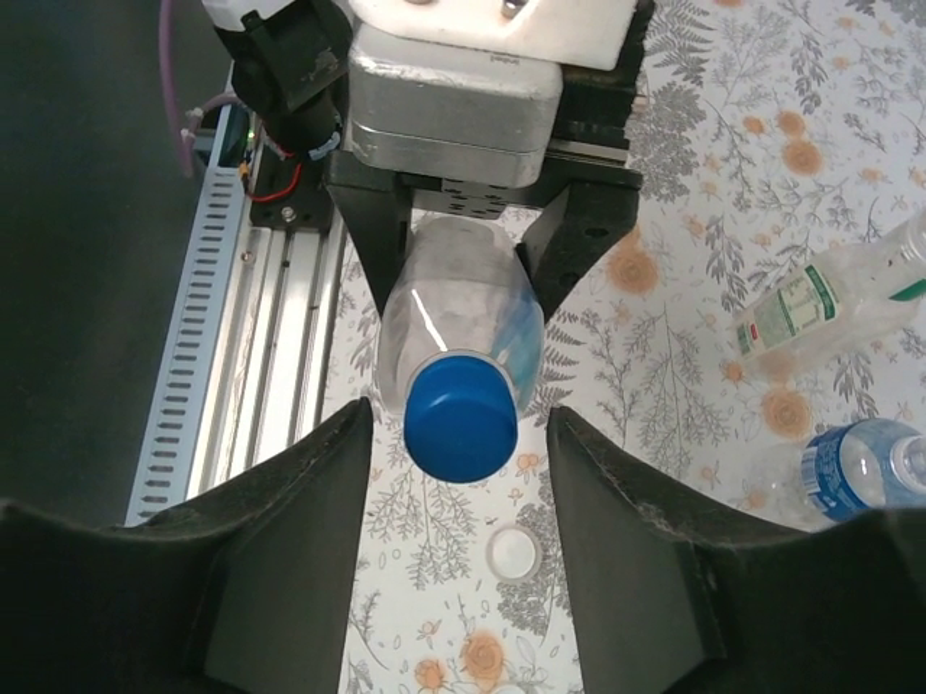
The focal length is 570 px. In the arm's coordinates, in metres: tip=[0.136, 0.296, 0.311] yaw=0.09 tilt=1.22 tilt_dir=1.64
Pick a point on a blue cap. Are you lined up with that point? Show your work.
Blue cap: at (460, 415)
Where the gripper would land if lowered vertically: (459, 417)
Error right in the picture ≈ 0.000 m
Error up in the picture ≈ -0.001 m
Picture right, in the arm's axes = (cos(yaw), sin(yaw)) = (cos(0.09), sin(0.09)) = (0.996, 0.090)
Picture up, in the arm's axes = (-sin(yaw), cos(yaw)) = (-0.090, 0.996)
Move = error right × picture right + error up × picture up = 0.000 × (0.996, 0.090) + (-0.001) × (-0.090, 0.996) = (0.000, -0.001) m
Target = tip + move = (0.136, 0.296) + (0.000, -0.001) = (0.136, 0.295) m
Length of the move = √(0.000² + (-0.001)²) = 0.001 m
Lined up (within 0.02 m)? 0.001 < 0.02, so yes
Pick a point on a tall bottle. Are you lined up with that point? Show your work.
Tall bottle: at (460, 333)
Where the gripper would land if lowered vertically: (459, 417)
Error right in the picture ≈ 0.001 m
Error up in the picture ≈ 0.029 m
Picture right, in the arm's axes = (cos(yaw), sin(yaw)) = (cos(0.09), sin(0.09)) = (0.996, 0.090)
Picture up, in the arm's axes = (-sin(yaw), cos(yaw)) = (-0.090, 0.996)
Move = error right × picture right + error up × picture up = 0.001 × (0.996, 0.090) + 0.029 × (-0.090, 0.996) = (-0.002, 0.029) m
Target = tip + move = (0.136, 0.296) + (-0.002, 0.029) = (0.134, 0.325) m
Length of the move = √((-0.002)² + 0.029²) = 0.029 m
Lined up (within 0.02 m)? 0.029 ≥ 0.02, so no
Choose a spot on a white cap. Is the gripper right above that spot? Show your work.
White cap: at (512, 550)
Where the gripper would land if lowered vertically: (459, 417)
Error right in the picture ≈ 0.055 m
Error up in the picture ≈ -0.031 m
Picture right, in the arm's axes = (cos(yaw), sin(yaw)) = (cos(0.09), sin(0.09)) = (0.996, 0.090)
Picture up, in the arm's axes = (-sin(yaw), cos(yaw)) = (-0.090, 0.996)
Move = error right × picture right + error up × picture up = 0.055 × (0.996, 0.090) + (-0.031) × (-0.090, 0.996) = (0.058, -0.026) m
Target = tip + move = (0.136, 0.296) + (0.058, -0.026) = (0.194, 0.270) m
Length of the move = √(0.058² + (-0.026)²) = 0.064 m
Lined up (within 0.02 m)? 0.064 ≥ 0.02, so no
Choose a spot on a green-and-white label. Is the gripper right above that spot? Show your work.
Green-and-white label: at (805, 304)
Where the gripper would land if lowered vertically: (459, 417)
Error right in the picture ≈ 0.249 m
Error up in the picture ≈ 0.129 m
Picture right, in the arm's axes = (cos(yaw), sin(yaw)) = (cos(0.09), sin(0.09)) = (0.996, 0.090)
Picture up, in the arm's axes = (-sin(yaw), cos(yaw)) = (-0.090, 0.996)
Move = error right × picture right + error up × picture up = 0.249 × (0.996, 0.090) + 0.129 × (-0.090, 0.996) = (0.236, 0.151) m
Target = tip + move = (0.136, 0.296) + (0.236, 0.151) = (0.372, 0.447) m
Length of the move = √(0.236² + 0.151²) = 0.280 m
Lined up (within 0.02 m)? 0.280 ≥ 0.02, so no
